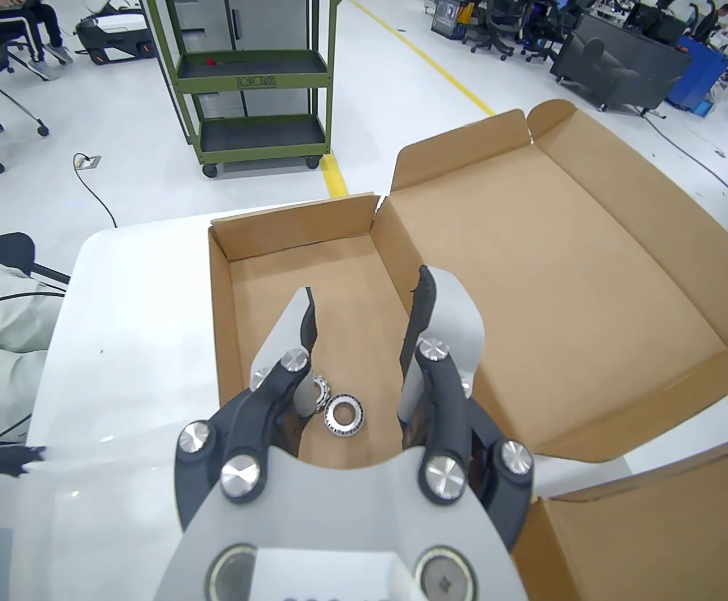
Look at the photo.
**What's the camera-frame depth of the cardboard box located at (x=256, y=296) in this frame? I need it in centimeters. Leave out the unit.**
33.0

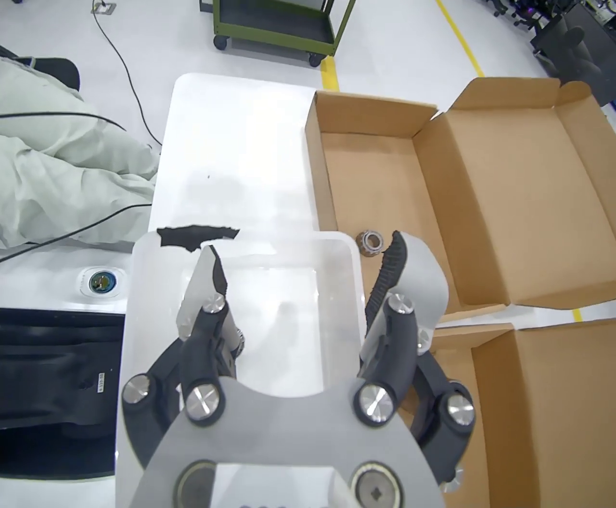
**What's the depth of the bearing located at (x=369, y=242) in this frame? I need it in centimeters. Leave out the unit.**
32.4

